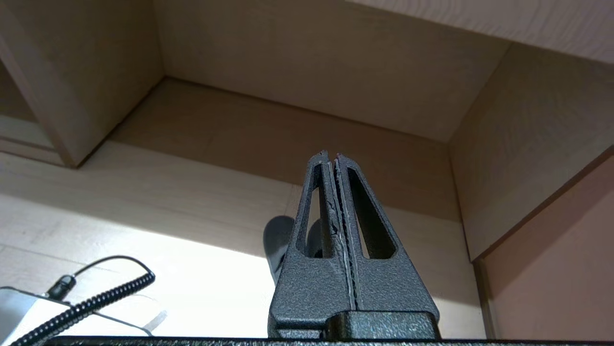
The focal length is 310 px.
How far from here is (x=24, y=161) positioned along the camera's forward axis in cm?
88.0

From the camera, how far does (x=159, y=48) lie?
114.0cm

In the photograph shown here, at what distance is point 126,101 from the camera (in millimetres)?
1029

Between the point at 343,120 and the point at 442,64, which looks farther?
the point at 343,120

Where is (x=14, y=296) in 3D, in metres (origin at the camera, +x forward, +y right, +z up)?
(0.445, -0.429, -0.179)

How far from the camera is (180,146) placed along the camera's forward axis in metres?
1.01

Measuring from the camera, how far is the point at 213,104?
45.92 inches

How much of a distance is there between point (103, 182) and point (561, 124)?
1.16 metres

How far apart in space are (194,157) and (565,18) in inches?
36.45

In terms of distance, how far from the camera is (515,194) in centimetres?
76.6

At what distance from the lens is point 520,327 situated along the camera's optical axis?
671mm

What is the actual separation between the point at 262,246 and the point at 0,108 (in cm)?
86.8

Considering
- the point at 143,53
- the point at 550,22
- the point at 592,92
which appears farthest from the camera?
the point at 143,53

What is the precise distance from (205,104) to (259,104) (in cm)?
20.0

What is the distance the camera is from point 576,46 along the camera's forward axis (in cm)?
44.4

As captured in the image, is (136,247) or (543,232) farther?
(136,247)

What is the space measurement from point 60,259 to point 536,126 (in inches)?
46.32

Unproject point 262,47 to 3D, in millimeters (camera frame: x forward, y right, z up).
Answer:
(1075, -165, 437)

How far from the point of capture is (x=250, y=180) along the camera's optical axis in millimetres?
961

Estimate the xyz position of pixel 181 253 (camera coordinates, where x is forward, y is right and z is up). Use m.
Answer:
(0.777, -0.323, -0.200)

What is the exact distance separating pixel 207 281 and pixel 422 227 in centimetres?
63.2

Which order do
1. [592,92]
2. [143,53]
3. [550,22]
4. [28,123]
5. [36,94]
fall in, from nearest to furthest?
[550,22]
[592,92]
[36,94]
[28,123]
[143,53]
